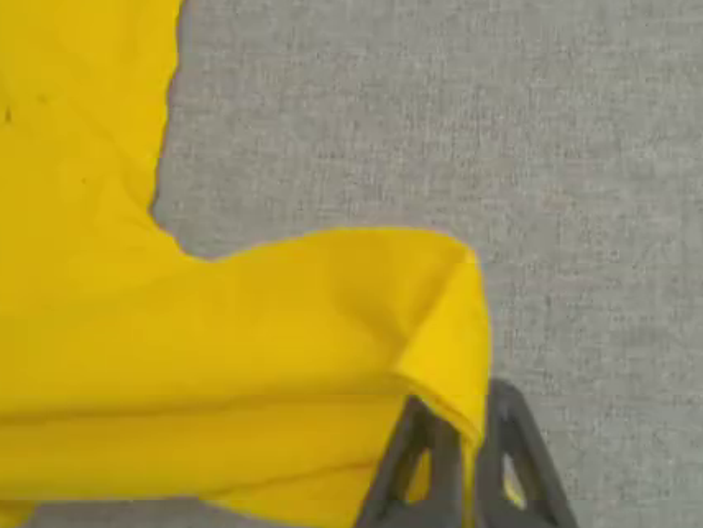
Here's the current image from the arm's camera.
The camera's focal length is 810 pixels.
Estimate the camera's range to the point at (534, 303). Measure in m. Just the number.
0.183
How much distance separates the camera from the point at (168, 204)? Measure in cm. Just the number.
21.4
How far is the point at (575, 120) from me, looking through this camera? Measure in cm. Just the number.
20.4
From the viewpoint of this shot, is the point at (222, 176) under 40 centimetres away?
yes
